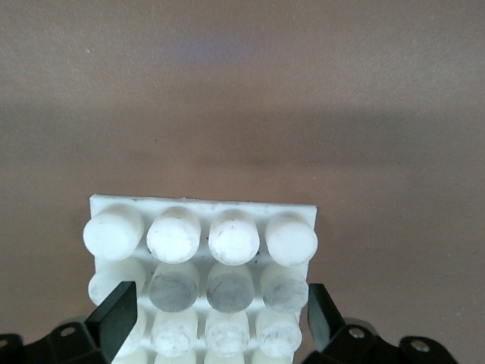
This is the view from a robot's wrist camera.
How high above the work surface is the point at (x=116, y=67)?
0.0 centimetres
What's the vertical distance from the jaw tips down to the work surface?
1.8 centimetres
